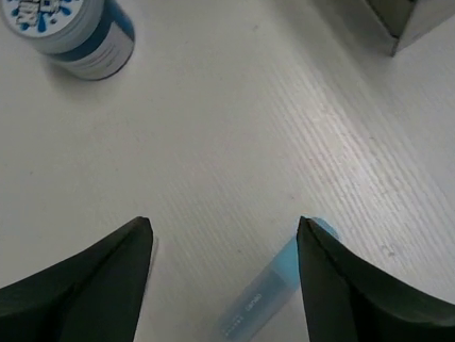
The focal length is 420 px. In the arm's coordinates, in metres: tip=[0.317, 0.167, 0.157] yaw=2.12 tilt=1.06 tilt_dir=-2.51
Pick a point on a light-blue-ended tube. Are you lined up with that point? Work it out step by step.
Light-blue-ended tube: at (268, 293)
Spot straight below the gripper: (263, 239)
Error right in the image ~ 0.005 m
Error up in the image ~ -0.036 m
Image right, in the arm's axes = (cos(yaw), sin(yaw)) = (cos(2.12), sin(2.12)) = (-0.522, 0.853)
Image up, in the arm's axes = (-sin(yaw), cos(yaw)) = (-0.853, -0.522)
Move = error right * image right + error up * image up = 0.005 * (-0.522, 0.853) + (-0.036) * (-0.853, -0.522) = (0.028, 0.023) m
New position = tip + move = (0.317, 0.167) + (0.028, 0.023) = (0.345, 0.190) m
Distance to move = sqrt(0.028**2 + 0.023**2) = 0.036 m
Lined up (within 0.02 m)? 0.036 >= 0.02, so no
